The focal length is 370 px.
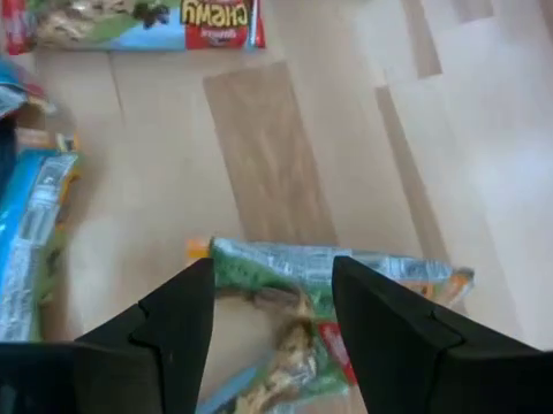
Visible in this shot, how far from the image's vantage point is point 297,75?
20.3 centimetres

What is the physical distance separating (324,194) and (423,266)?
0.192 ft

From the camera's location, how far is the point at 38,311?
0.15 m

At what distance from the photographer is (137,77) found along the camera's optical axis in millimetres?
185

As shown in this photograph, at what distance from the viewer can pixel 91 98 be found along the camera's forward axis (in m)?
0.18

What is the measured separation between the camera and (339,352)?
0.579 ft

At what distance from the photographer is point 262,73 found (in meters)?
0.20

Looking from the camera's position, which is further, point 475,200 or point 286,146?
point 475,200

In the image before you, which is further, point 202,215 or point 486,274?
point 486,274

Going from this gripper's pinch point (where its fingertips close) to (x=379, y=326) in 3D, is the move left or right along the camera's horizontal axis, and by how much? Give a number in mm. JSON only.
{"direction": "right", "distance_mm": 21}

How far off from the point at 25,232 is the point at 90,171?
0.04 meters

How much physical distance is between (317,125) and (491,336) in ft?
0.50

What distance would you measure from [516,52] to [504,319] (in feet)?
0.51

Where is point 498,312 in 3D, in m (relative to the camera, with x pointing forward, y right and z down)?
(0.215, 0.121, 0.058)

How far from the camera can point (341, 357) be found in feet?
0.58

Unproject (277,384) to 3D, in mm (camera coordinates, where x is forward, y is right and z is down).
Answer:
(163, 0, 78)

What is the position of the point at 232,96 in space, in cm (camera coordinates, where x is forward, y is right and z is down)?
(19.4, -2.4, -5.8)

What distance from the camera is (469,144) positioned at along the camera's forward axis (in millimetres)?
221

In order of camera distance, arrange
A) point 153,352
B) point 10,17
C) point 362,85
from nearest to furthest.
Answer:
point 153,352 < point 10,17 < point 362,85

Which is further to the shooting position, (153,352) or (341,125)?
(341,125)

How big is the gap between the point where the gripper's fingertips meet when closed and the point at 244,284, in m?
0.06

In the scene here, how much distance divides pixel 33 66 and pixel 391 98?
188 mm

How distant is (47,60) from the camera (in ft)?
0.58

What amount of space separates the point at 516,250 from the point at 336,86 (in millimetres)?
137

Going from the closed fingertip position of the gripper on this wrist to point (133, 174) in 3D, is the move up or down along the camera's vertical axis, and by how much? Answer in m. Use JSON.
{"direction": "up", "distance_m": 0.037}

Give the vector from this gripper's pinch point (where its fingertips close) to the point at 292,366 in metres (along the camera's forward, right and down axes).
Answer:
(0.058, 0.007, 0.052)

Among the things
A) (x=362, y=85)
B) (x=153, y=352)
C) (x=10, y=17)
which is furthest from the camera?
(x=362, y=85)
